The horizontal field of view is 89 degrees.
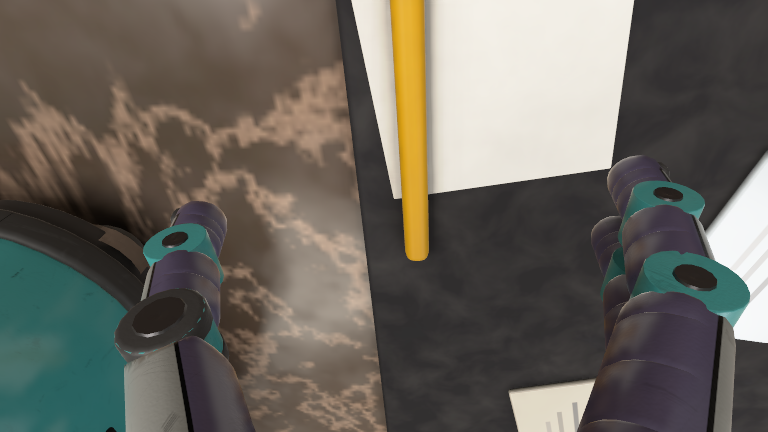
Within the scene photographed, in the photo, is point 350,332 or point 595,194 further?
point 350,332

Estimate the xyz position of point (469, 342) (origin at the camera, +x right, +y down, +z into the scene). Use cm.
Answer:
(9.9, 14.6, 45.5)

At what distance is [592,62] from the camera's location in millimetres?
276

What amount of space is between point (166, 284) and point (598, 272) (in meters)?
0.40

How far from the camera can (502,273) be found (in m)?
0.39

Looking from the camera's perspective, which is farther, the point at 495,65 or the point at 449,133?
the point at 449,133

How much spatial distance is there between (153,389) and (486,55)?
277 mm

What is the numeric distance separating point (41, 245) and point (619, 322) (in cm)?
38.6

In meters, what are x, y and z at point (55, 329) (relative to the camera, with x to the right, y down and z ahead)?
(-0.235, 0.081, 0.282)

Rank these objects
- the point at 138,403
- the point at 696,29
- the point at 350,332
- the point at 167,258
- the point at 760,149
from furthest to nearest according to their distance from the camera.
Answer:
1. the point at 350,332
2. the point at 760,149
3. the point at 696,29
4. the point at 167,258
5. the point at 138,403

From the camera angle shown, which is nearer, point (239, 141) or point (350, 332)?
point (239, 141)

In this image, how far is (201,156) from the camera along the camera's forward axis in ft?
1.15

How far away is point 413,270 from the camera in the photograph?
0.40 m

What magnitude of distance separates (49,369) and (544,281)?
412 mm

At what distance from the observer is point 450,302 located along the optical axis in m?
0.42

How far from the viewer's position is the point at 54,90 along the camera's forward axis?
1.053 feet

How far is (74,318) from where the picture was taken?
0.30 m

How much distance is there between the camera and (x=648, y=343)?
5.6 cm

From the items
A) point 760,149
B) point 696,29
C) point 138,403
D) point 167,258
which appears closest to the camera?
point 138,403

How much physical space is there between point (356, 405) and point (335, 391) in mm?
43

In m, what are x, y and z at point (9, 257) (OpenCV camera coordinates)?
(-0.274, 0.030, 0.289)

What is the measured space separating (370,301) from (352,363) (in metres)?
0.12

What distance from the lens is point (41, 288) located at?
28.8 cm
